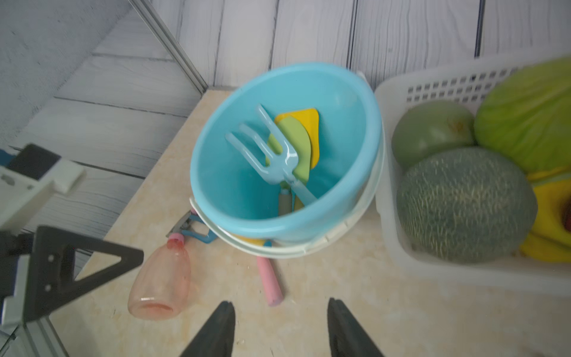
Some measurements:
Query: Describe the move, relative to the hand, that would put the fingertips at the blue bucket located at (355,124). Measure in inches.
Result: 3.3 to the right, then 1.9 up, then 6.8 forward
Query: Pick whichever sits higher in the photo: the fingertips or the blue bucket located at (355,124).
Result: the blue bucket located at (355,124)
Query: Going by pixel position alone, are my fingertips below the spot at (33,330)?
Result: no
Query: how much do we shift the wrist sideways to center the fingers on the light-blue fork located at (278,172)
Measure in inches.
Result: 0.3 to the left
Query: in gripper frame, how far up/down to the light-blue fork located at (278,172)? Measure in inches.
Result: 1.0 down
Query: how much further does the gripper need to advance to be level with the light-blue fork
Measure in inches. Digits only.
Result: 8.3
